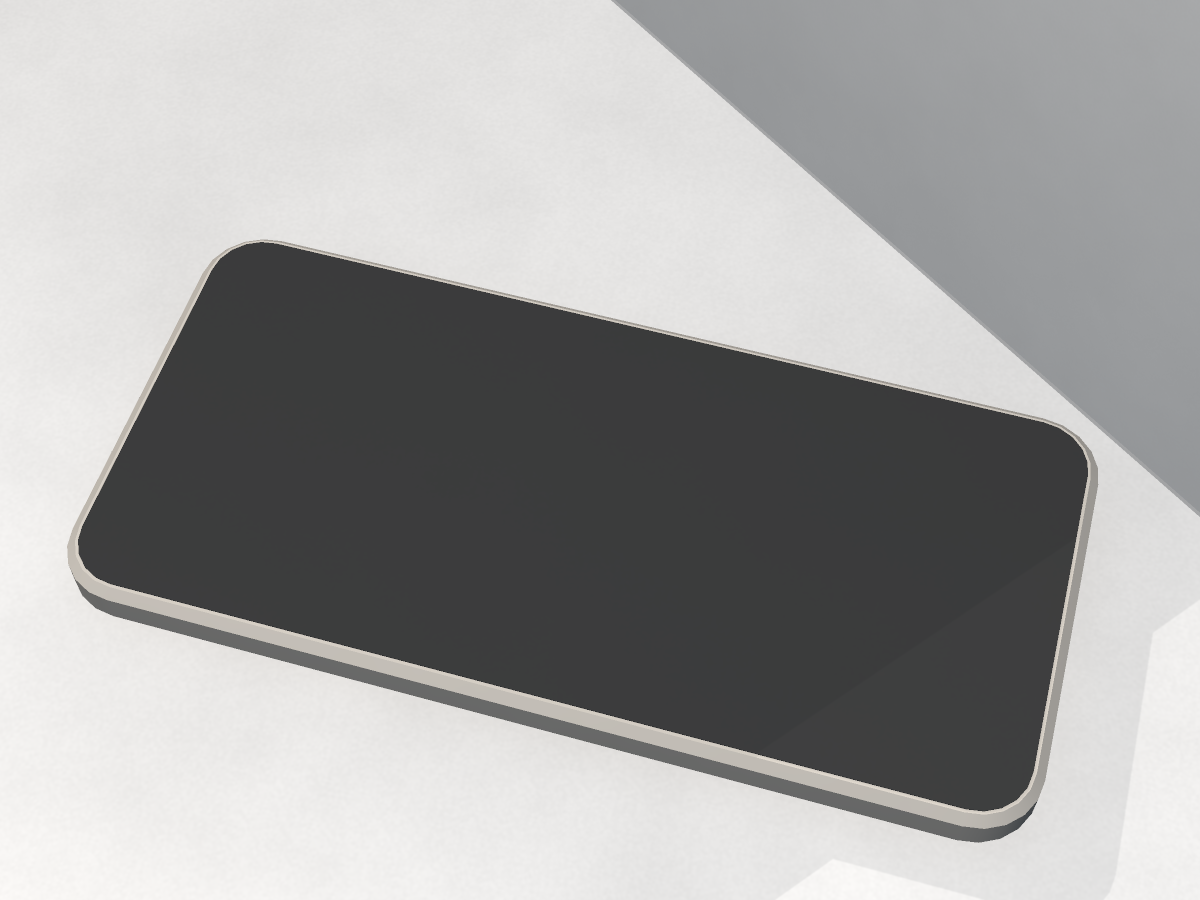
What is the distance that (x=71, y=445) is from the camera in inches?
13.02

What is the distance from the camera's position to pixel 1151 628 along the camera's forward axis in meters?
0.313

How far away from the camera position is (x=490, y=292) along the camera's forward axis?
0.339 m

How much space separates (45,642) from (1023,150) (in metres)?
0.514

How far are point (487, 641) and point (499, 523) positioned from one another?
0.021 meters

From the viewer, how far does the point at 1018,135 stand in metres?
0.740

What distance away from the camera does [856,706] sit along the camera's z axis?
11.66 inches

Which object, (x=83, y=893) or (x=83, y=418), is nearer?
(x=83, y=893)

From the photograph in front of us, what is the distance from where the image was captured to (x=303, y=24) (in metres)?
0.385

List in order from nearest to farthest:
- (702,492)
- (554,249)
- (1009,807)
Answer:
(1009,807)
(702,492)
(554,249)

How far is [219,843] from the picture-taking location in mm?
292

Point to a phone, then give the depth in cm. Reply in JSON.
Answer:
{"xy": [605, 534], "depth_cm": 31.2}

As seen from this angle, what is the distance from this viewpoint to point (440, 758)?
0.300 meters

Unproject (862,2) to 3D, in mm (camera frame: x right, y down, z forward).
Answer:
(101, -171, 774)

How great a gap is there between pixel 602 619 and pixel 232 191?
0.113 metres

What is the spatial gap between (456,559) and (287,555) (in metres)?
0.026

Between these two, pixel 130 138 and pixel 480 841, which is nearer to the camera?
pixel 480 841

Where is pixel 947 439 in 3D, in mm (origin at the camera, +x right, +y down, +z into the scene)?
(56, -2, 323)
